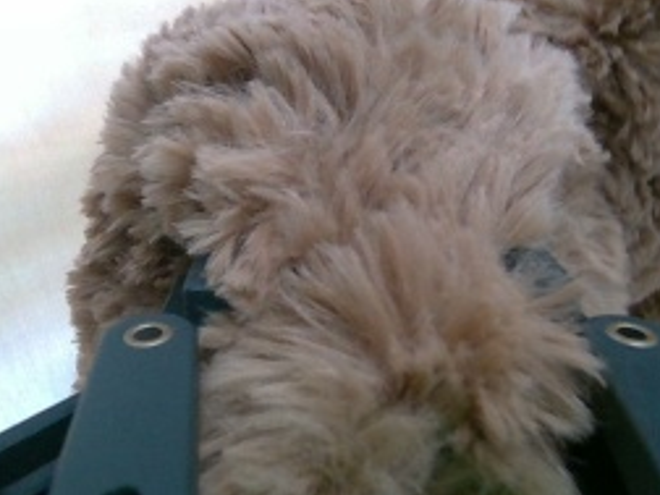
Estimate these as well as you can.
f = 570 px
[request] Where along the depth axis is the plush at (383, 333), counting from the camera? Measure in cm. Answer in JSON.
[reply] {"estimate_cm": 7.4}
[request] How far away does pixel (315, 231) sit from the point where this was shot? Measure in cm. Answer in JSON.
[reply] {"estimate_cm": 8.3}
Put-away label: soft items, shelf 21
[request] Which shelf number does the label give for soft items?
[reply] Shelf 21
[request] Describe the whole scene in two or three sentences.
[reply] A light brown, fluffy object that looks like a soft toy fills most of the view. Dark gripper parts with round metal fasteners are at the lower left and right. The background at the upper left is pale and bright.
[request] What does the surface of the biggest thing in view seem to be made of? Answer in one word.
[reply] Fur
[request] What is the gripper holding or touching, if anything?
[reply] The gripper seems to have a tuft of a light brown, fluffy object between its fingers.
